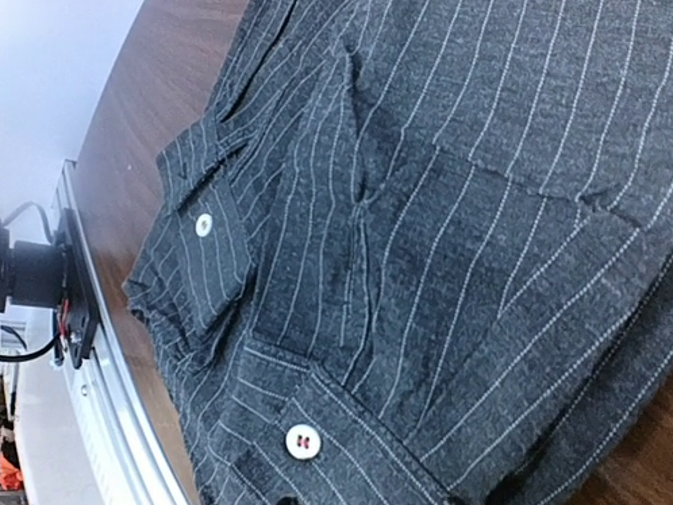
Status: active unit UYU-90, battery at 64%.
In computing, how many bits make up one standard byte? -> Eight bits
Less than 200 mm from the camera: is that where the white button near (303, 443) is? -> yes
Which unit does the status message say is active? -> UYU-90
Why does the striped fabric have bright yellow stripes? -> The stripes on the fabric are white, not yellow.
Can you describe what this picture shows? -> A dark grey garment with thin white stripes and pale buttons lies crumpled on a brown wood-look surface, with a metal rail and a black device with wires at the left.
